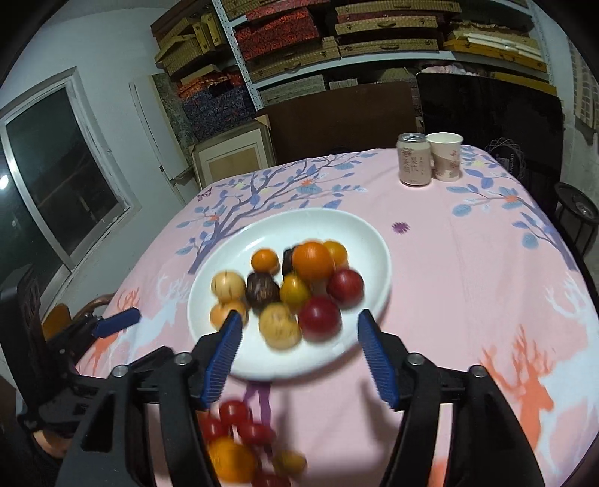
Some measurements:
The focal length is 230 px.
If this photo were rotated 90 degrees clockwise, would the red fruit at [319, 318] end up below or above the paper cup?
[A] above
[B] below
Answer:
[A] above
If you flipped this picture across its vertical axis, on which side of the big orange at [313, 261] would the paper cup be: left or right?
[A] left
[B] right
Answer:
[A] left
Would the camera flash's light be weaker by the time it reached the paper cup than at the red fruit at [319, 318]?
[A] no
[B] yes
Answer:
[B] yes
